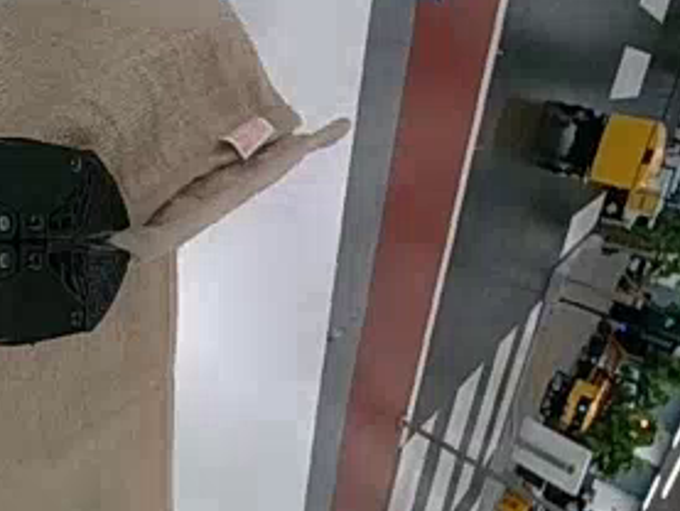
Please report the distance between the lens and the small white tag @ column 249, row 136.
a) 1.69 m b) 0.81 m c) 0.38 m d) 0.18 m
c
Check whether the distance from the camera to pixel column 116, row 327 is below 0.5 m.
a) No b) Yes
b
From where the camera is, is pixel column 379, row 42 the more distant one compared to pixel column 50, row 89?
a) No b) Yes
b
